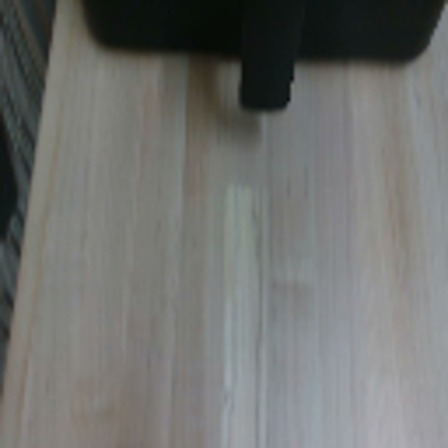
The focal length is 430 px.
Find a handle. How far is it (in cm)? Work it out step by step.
Location: (267, 71)
Edges: (243, 56), (295, 56)
Span in the image = 295 - 243 = 52 px
Actual span ≈ 3.3 cm
Distance = focal length · actual span / span in the image = 430 · 3.3 / 52 = 27.3 cm
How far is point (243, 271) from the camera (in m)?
0.320
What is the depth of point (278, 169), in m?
0.342
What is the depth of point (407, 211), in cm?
33.3
